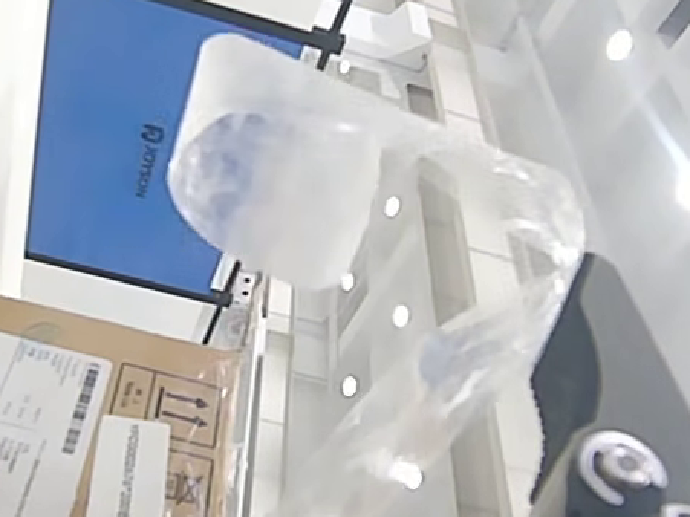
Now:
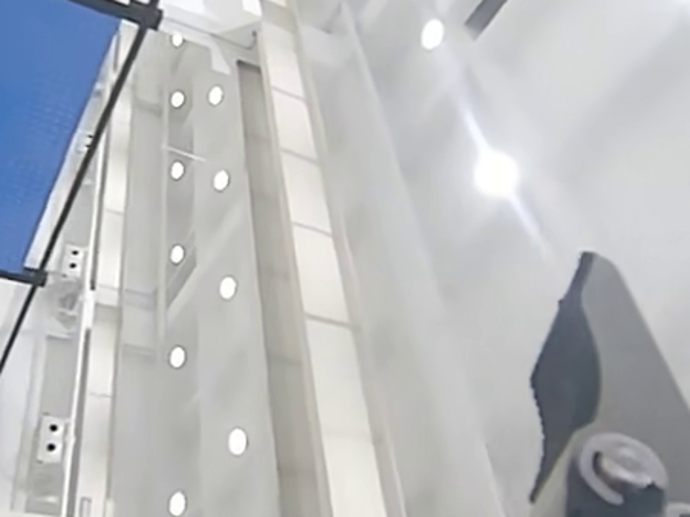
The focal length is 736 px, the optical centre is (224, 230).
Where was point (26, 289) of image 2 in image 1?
[212, 310]
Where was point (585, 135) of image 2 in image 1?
out of view
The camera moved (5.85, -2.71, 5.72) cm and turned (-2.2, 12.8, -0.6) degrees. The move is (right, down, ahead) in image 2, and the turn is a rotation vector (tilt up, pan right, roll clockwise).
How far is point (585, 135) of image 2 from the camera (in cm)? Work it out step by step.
In image 1: out of view, so can't triangulate
Depth ~ 491.1 cm
